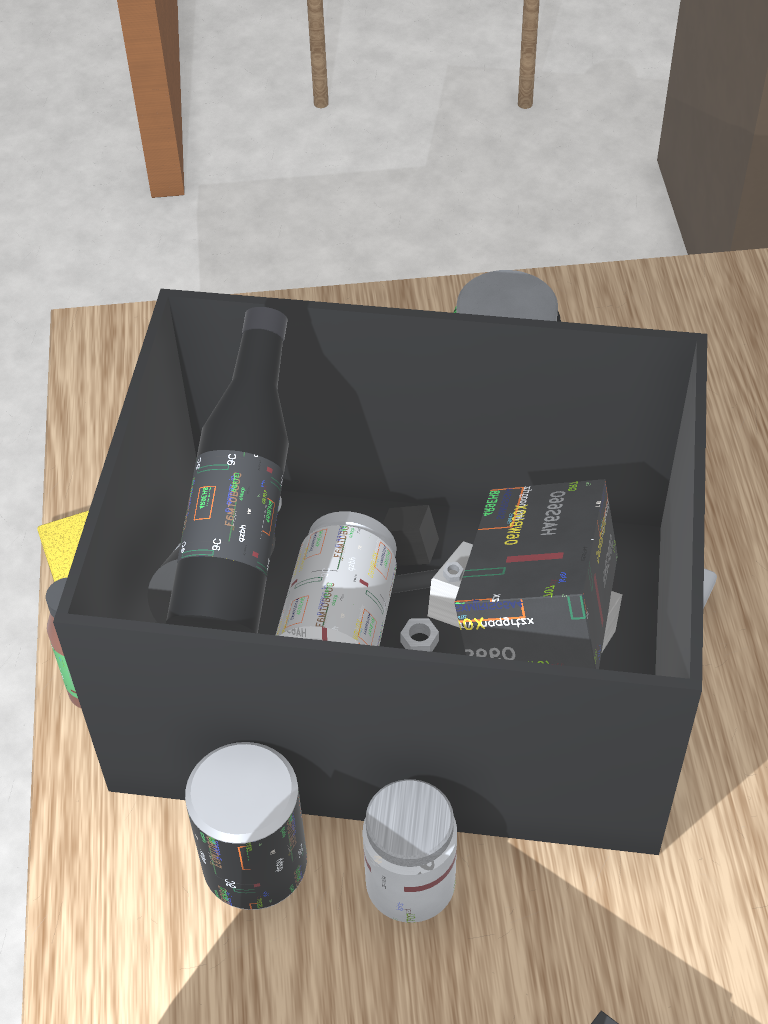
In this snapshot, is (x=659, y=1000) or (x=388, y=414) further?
(x=388, y=414)

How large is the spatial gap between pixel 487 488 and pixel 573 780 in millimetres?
311

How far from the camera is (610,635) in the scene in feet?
3.753

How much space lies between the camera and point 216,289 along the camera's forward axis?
2633 mm

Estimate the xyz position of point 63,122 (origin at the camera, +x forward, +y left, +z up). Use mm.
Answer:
(2917, 595, 723)

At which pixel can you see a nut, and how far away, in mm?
[453,567], 1138 mm

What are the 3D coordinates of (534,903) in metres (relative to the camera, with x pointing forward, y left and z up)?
(1.091, -0.104, -0.272)

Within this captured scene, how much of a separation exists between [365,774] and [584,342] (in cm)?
34.6

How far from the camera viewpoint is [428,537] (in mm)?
1249

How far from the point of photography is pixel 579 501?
1133mm

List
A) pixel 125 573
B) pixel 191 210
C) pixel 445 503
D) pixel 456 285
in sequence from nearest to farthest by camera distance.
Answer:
pixel 125 573
pixel 445 503
pixel 456 285
pixel 191 210

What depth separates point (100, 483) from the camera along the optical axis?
3.438ft

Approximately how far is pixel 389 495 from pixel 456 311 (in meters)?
0.161

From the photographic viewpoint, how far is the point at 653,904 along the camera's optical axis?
3.573ft

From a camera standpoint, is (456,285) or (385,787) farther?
(456,285)

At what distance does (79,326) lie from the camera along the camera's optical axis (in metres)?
1.450

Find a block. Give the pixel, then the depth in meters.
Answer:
[412,534], 1.234 meters

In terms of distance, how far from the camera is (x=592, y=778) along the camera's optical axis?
1.040 meters

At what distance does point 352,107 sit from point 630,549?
1846 millimetres
